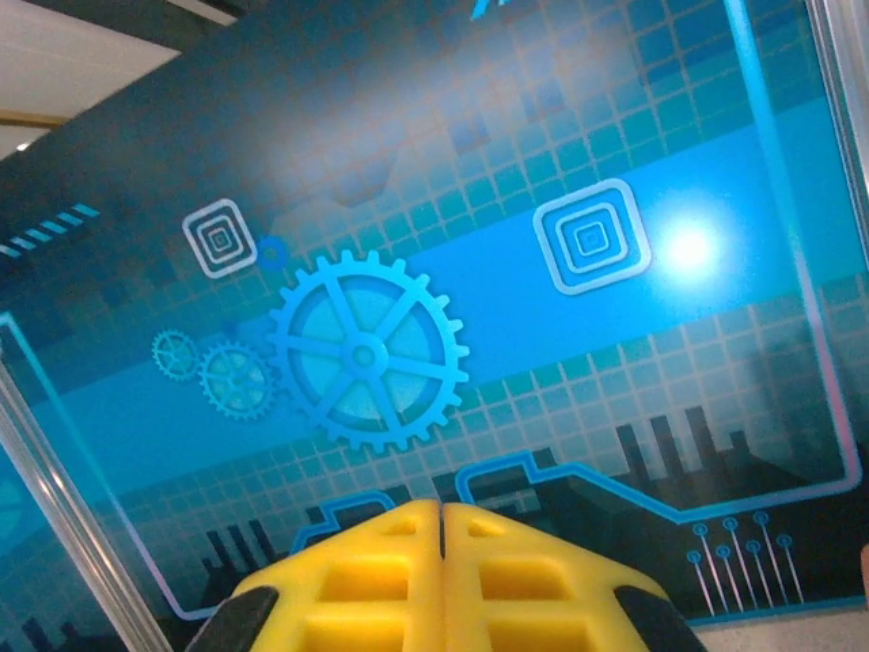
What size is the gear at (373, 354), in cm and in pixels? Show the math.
Real span ≈ 26.9 cm
Edges: (316, 271), (428, 434)
Apparent span = √((428 - 316)² + (434 - 271)²) = 198 px
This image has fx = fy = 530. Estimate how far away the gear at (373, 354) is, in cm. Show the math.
Distance = focal length × real span / apparent span = 530 × 26.9 / 198 = 72.0 cm
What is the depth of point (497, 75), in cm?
59.0
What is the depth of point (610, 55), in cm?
56.0
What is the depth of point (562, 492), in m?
0.718
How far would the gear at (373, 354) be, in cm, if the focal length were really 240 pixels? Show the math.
Distance = focal length × real span / apparent span = 240 × 26.9 / 198 = 32.6 cm
